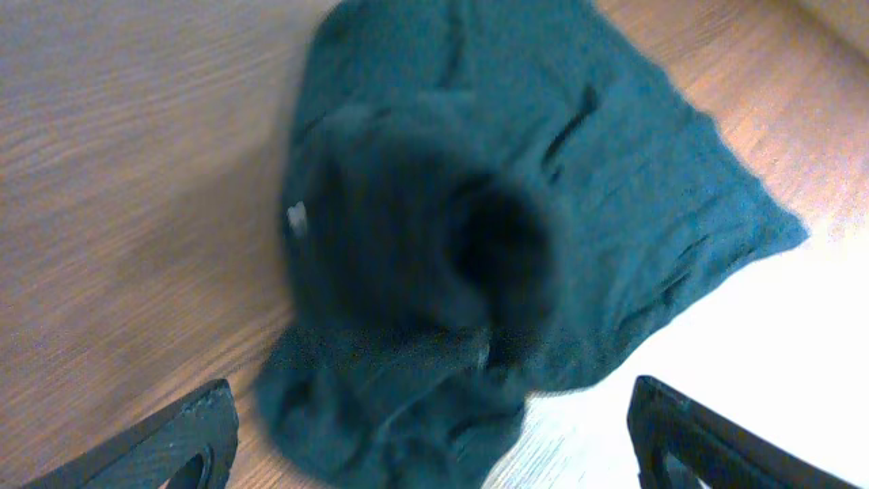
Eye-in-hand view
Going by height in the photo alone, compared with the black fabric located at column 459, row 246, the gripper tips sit lower.
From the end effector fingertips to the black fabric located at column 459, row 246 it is 6 cm.
